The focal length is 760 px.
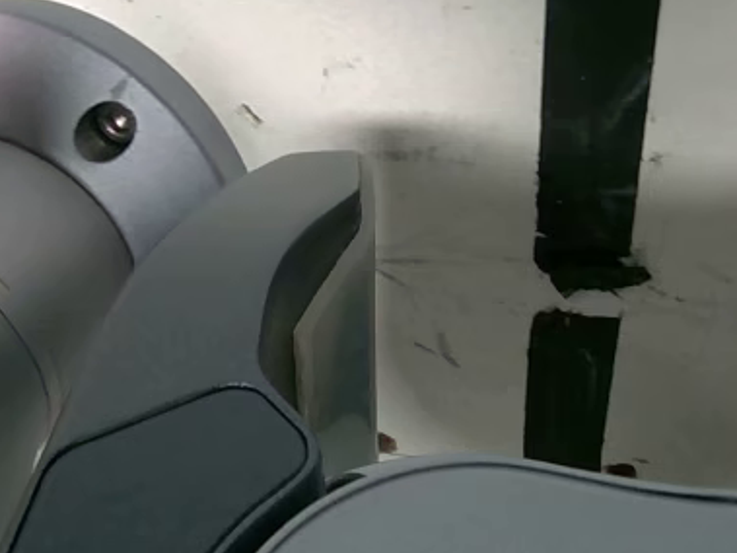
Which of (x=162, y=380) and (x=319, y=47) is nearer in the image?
(x=162, y=380)

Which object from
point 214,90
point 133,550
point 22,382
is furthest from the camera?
point 214,90

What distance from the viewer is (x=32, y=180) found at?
0.489 ft

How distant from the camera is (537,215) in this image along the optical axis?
15.7cm

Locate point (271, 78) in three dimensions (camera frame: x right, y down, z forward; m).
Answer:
(-0.020, -0.040, 0.154)

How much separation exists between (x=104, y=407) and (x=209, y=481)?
0.015 metres

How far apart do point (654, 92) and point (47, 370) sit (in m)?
0.124

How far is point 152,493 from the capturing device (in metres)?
0.067

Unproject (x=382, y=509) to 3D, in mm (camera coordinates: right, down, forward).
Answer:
(1, 19, 62)

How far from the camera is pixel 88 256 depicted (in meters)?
0.154

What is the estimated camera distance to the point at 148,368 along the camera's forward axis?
0.079 m

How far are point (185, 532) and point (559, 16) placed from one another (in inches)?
4.30

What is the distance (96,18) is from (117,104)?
1.9cm

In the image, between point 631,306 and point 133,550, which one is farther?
point 631,306

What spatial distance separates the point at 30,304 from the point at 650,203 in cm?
12.1

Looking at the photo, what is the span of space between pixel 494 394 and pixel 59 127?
116 millimetres

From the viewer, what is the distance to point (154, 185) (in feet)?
0.515

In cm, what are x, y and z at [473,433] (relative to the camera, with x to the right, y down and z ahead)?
(2.7, 4.0, 19.7)

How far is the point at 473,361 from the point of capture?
18.4 cm

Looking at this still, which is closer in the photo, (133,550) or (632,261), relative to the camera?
(133,550)

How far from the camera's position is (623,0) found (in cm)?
13.0

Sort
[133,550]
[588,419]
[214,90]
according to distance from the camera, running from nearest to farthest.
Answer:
1. [133,550]
2. [214,90]
3. [588,419]

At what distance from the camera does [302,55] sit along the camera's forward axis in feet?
0.491
